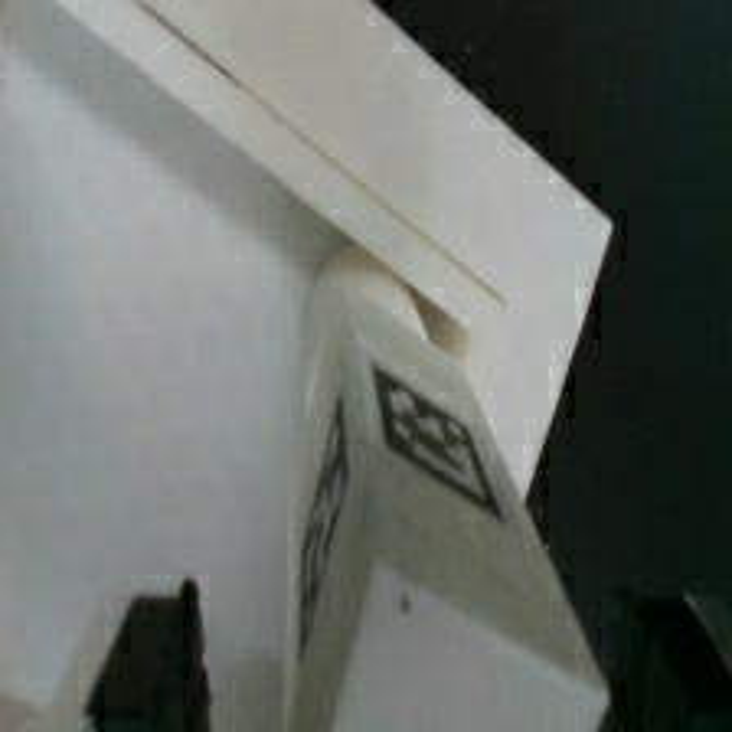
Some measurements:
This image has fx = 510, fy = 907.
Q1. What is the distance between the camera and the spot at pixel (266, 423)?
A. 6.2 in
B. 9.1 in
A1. A

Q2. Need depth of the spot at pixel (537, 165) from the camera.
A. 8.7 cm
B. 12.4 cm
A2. B

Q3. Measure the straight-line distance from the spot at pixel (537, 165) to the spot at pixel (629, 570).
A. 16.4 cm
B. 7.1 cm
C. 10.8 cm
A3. C

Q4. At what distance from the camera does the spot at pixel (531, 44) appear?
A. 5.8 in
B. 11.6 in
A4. A

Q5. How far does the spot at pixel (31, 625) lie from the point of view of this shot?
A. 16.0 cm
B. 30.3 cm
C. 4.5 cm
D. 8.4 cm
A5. A

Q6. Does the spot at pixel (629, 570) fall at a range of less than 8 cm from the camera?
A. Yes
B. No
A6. B

